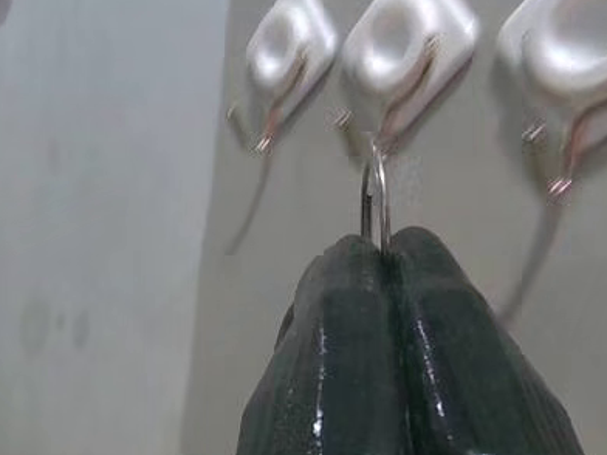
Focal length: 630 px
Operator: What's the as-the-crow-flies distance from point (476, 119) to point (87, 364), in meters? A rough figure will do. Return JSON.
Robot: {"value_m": 0.33}
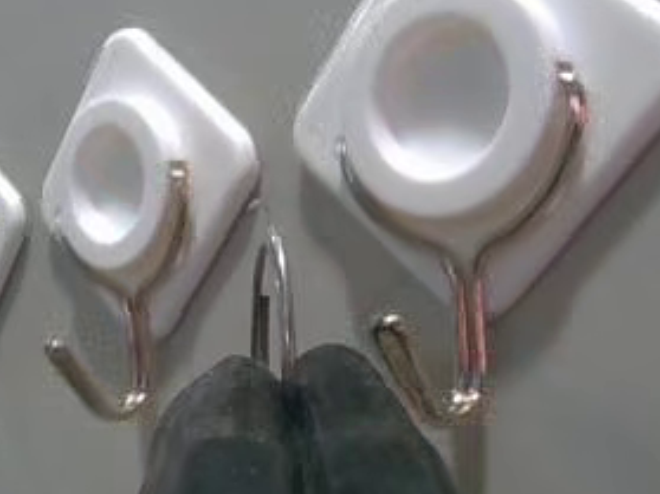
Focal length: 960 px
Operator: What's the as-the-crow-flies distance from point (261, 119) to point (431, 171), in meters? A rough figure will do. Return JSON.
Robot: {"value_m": 0.04}
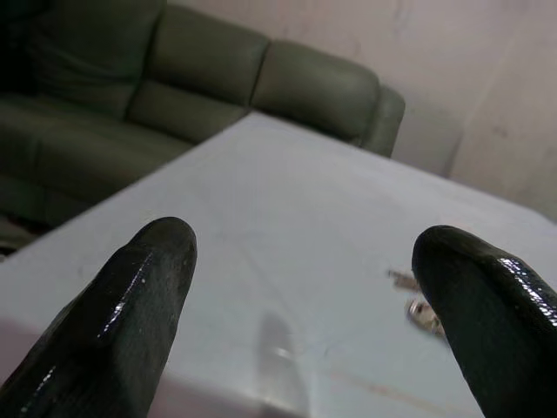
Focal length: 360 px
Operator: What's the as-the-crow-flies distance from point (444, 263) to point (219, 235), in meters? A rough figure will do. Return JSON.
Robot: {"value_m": 0.21}
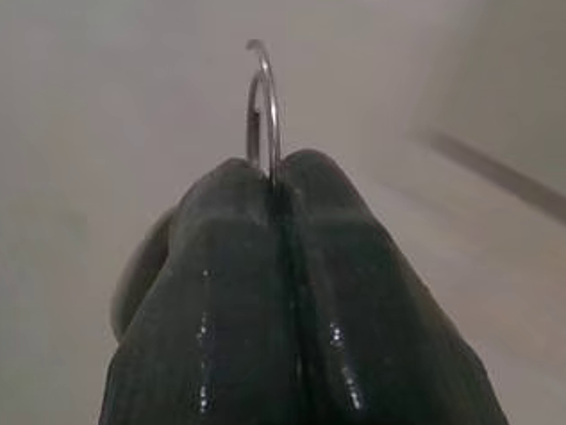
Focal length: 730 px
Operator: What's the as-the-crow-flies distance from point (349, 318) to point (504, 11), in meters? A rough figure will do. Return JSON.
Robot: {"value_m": 0.15}
